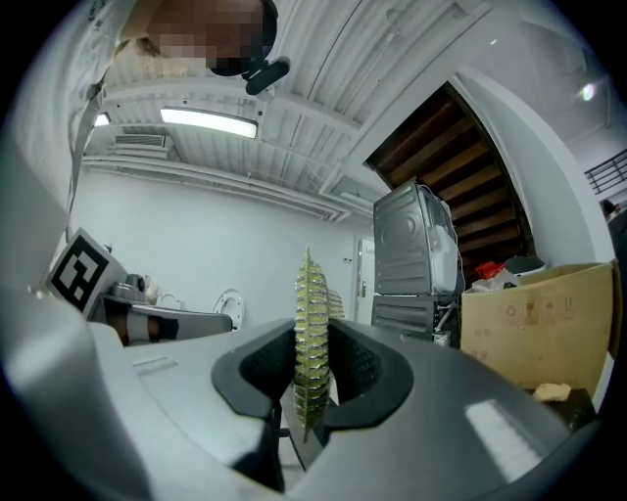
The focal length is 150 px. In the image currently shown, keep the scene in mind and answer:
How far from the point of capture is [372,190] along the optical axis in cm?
219.8

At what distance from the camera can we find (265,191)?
2.121m

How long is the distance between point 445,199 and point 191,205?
3.599 meters

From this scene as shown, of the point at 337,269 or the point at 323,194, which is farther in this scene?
the point at 337,269

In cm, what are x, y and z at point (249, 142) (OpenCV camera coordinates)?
(-95.3, -142.0, 168.3)

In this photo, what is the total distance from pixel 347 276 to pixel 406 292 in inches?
77.07

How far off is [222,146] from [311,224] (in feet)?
6.374

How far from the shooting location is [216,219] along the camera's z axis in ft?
6.787

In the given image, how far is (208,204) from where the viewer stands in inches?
80.96

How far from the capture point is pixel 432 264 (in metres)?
0.743

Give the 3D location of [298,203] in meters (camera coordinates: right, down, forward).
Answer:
(-0.359, -0.749, 2.526)

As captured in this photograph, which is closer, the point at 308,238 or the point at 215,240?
the point at 215,240

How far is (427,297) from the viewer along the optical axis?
704 millimetres

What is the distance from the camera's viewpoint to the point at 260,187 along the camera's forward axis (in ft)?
6.879

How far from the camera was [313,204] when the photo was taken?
2434mm

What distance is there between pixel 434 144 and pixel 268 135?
75.62 inches

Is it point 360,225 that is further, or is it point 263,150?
point 360,225
